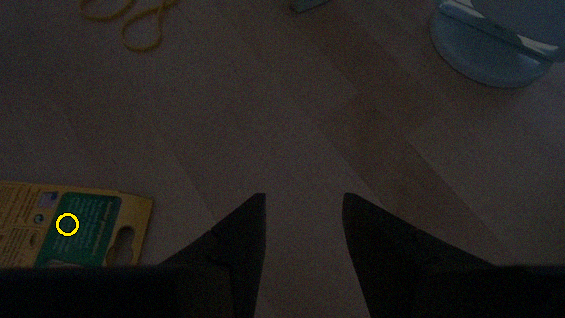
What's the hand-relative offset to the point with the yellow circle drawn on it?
12.9 cm to the left, 3.5 cm down, 3.9 cm forward
